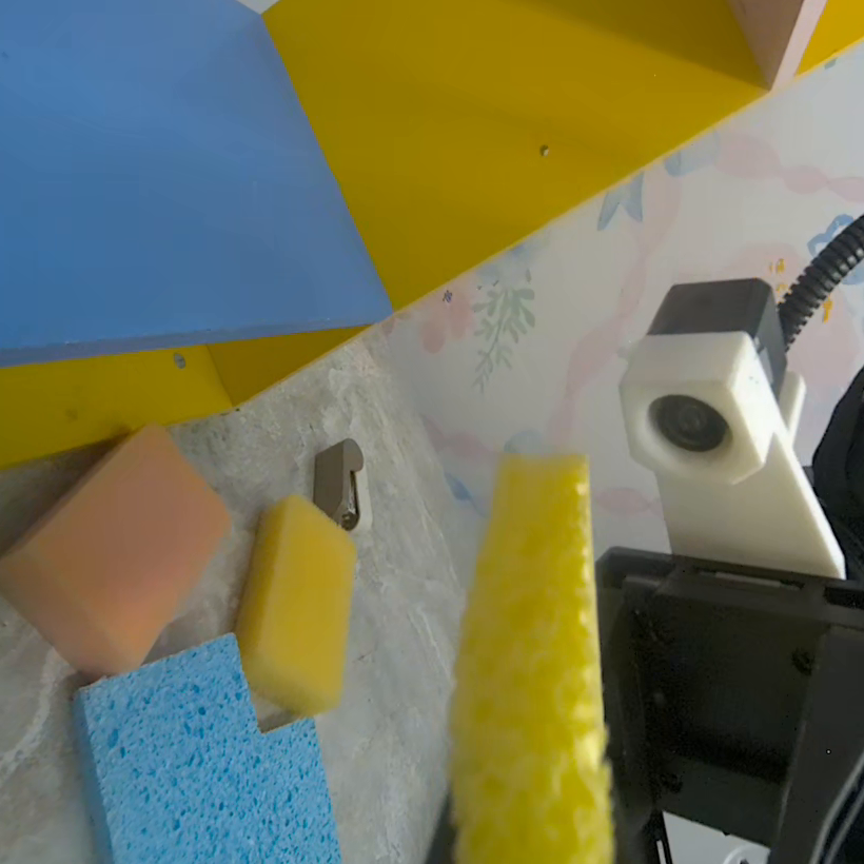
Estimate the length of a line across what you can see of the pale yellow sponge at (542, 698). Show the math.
Physical span ≈ 1.8 cm
Opposite edges: (454, 702), (602, 696)
Span in pixels = sqrt((602 - 454)^2 + (702 - 696)^2) = 148 px
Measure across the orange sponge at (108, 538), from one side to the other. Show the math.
Physical span ≈ 7.3 cm
Opposite edges: (67, 495), (177, 610)
Span in pixels = sqrt((177 - 67)^2 + (610 - 495)^2) = 159 px
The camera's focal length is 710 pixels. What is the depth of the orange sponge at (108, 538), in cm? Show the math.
Depth = focal length * physical span / span in pixels = 710 * 7.3 / 159 = 32.6 cm
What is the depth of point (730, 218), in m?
0.732
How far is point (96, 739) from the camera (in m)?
0.303
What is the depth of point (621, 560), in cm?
23.2
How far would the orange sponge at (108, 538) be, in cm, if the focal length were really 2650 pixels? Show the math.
Depth = focal length * physical span / span in pixels = 2650 * 7.3 / 159 = 121.7 cm
